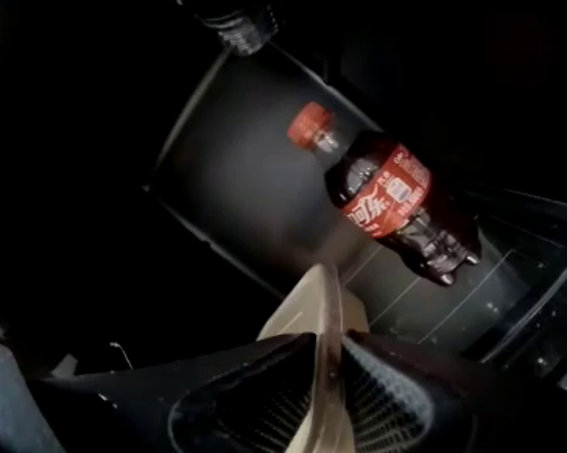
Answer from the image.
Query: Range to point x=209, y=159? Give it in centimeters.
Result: 36.2 cm, roughly.
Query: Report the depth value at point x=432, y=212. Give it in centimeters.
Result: That's 12.9 cm.
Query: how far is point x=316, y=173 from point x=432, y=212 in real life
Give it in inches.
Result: Somewhere around 8.4 in.
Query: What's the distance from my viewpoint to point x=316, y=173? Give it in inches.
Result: It's about 12.8 in away.
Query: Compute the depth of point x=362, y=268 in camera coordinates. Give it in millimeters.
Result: 337 mm, roughly.
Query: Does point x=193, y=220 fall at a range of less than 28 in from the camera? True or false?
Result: True.
